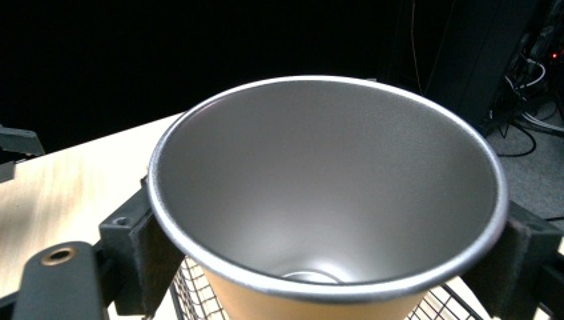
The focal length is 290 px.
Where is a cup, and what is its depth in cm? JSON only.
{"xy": [326, 194], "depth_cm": 12.0}
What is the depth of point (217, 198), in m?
0.097
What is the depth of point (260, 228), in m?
0.117
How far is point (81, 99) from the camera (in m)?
0.864
